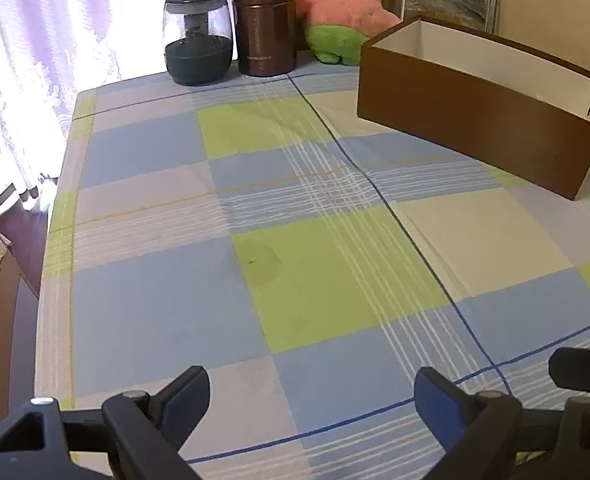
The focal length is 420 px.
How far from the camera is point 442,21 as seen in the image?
0.65 m

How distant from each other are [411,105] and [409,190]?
141 mm

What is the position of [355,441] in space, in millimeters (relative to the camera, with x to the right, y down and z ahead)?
(43, 146, 282)

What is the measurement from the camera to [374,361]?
1.083ft

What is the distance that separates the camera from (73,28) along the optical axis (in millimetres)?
1284

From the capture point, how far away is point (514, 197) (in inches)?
18.99

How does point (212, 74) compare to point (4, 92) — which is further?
point (4, 92)

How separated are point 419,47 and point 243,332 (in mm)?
627

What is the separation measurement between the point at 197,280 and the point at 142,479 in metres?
0.34

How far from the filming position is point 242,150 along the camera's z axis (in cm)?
54.9

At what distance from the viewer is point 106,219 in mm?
454

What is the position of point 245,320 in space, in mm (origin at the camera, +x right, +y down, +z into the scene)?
(-43, 69, 359)

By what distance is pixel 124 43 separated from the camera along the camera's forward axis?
1.42 meters

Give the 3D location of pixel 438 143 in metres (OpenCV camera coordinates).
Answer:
(0.200, -0.137, 0.561)

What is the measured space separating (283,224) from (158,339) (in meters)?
0.18

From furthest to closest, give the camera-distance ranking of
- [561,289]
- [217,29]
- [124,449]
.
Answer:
[217,29] > [561,289] > [124,449]

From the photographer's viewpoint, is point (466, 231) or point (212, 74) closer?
point (466, 231)

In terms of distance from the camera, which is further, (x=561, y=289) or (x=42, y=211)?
(x=42, y=211)

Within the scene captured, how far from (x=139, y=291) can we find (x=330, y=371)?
0.635 feet

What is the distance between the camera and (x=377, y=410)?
299 millimetres

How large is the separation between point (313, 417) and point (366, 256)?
0.17 metres

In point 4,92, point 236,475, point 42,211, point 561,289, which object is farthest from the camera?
point 42,211

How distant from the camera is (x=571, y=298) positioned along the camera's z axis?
1.211 ft
